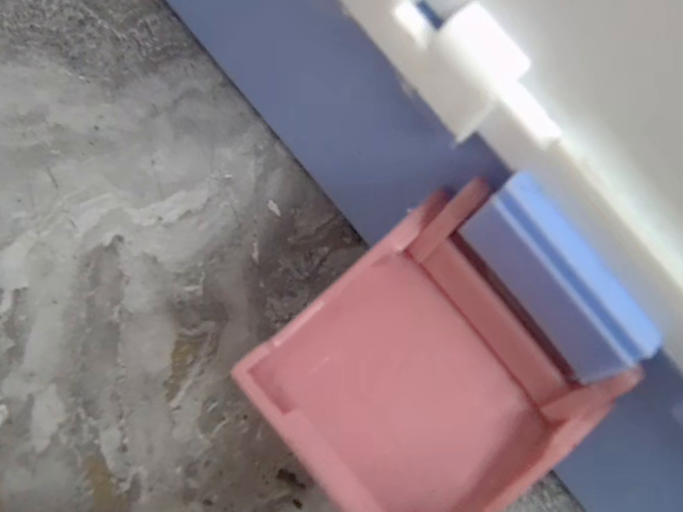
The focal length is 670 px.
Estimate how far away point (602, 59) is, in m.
0.085
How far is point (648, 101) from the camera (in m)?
0.084
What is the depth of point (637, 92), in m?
0.084
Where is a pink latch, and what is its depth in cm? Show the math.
Pixel: (408, 386)
Edge pixels: (347, 272), (527, 488)
Size in pixels = sqrt((527 - 347)^2 + (488 - 272)^2) = 281 px
True size: about 4.7 cm
Depth = focal length * true size / size in pixels = 670 * 4.7 / 281 = 11.2 cm
